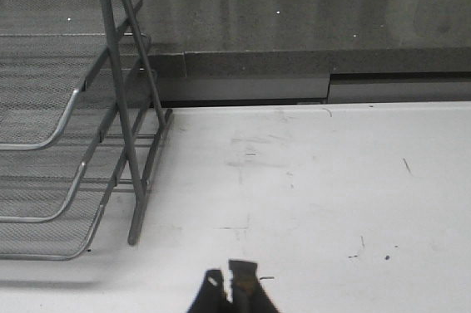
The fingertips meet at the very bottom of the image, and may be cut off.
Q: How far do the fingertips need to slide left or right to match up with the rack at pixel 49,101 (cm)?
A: Left by 16.9 cm
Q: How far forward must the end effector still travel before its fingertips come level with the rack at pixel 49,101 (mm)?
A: About 292 mm
